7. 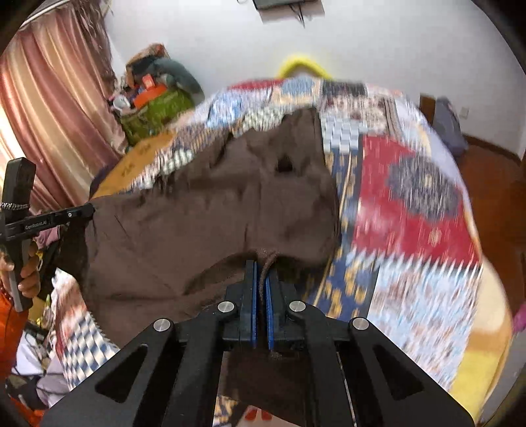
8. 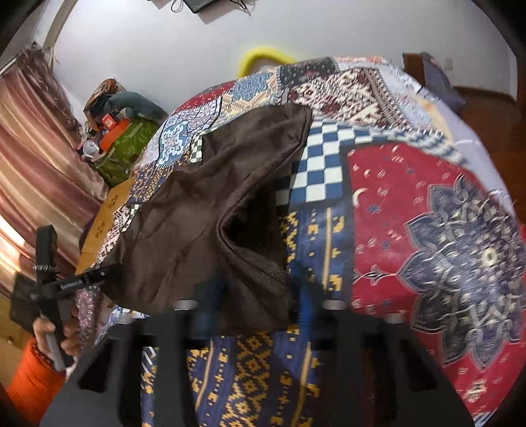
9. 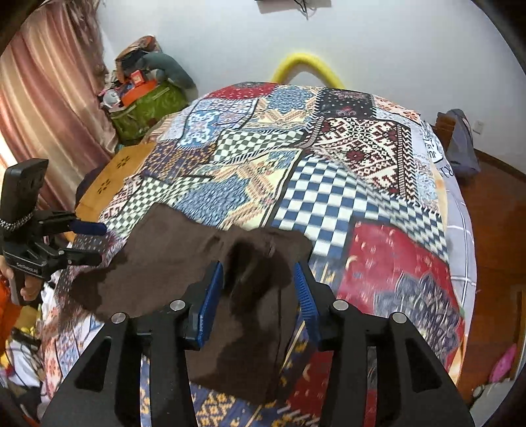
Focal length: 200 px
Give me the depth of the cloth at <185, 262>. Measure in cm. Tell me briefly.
About 21.5 centimeters from the camera.
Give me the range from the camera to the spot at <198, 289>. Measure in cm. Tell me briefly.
Roughly 9.0 centimeters.
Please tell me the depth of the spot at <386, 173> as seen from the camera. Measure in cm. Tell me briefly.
About 28.8 centimeters from the camera.
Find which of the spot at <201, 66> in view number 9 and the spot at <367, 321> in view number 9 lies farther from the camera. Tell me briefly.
It's the spot at <201, 66> in view number 9.
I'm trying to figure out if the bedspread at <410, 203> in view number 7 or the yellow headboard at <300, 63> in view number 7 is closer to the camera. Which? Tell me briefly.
It looks like the bedspread is nearer.
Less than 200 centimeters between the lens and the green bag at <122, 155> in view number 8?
yes
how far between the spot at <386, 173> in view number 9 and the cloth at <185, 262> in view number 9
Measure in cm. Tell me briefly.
33.3 centimeters or so.
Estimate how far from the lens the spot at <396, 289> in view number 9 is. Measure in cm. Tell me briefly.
Close to 14.5 centimeters.
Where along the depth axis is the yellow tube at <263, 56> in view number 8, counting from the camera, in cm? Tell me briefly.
Maybe 92.9 centimeters.
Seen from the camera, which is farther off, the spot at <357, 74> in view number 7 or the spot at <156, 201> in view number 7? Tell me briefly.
I'd go with the spot at <357, 74> in view number 7.
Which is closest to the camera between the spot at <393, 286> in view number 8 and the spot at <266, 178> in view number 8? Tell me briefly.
Looks like the spot at <393, 286> in view number 8.
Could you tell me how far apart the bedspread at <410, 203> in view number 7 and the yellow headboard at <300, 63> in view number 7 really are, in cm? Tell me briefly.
It's about 134.9 centimeters.
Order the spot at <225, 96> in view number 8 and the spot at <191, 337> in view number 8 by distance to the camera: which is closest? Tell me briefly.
The nearer one is the spot at <191, 337> in view number 8.
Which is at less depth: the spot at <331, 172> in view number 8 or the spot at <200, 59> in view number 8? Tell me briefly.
The spot at <331, 172> in view number 8 is nearer.
